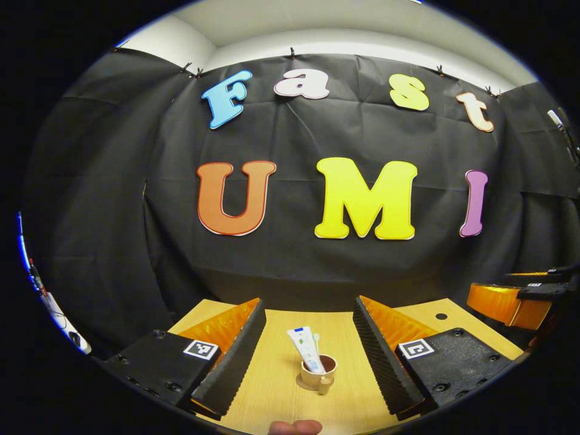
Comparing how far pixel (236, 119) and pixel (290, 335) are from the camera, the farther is pixel (236, 119).
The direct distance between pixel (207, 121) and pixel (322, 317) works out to 100 cm.
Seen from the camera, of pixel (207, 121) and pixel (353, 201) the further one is pixel (207, 121).
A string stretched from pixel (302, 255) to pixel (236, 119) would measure 67 cm.
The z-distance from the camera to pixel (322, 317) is 57 cm.
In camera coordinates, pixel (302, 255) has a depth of 61 cm.
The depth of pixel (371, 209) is 58 cm.
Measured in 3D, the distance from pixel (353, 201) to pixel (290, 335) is 48 cm.
